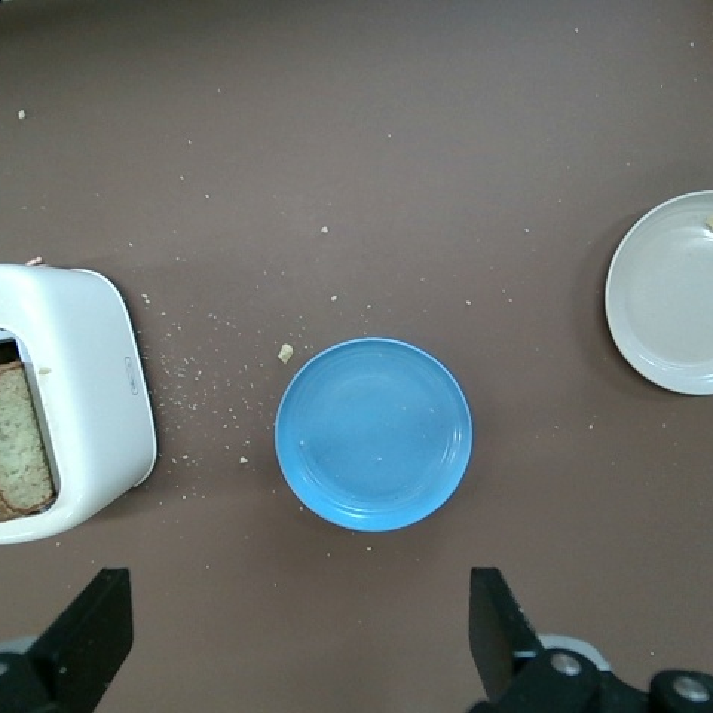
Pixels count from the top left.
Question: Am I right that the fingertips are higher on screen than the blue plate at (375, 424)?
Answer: No.

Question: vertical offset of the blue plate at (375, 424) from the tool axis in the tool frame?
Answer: Go 1.5 in down.

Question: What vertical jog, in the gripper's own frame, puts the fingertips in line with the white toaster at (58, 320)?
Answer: Go 2.8 in up.

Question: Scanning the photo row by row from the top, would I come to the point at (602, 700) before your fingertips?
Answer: No.

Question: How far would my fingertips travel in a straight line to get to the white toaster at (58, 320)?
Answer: The white toaster at (58, 320) is 14.6 in away.

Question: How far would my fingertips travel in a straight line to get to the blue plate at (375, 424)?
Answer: The blue plate at (375, 424) is 16.9 in away.

